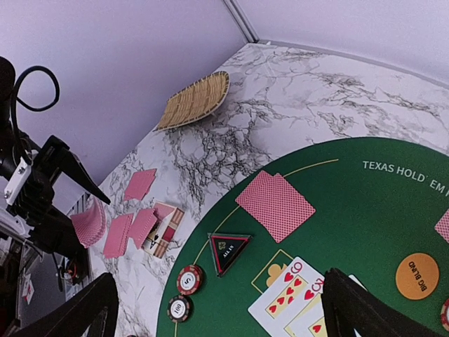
Which way would a fan aimed from the orange disc at the face-up cards seen at x=292, y=293 push the air, left or right as seen by the camera? left
Seen from the wrist camera, should the robot steer its gripper left or right to approach the orange disc? right
Relative to the face-up cards seen at x=292, y=293, does the gripper go toward or away from it when sliding slightly right in the camera's view? toward
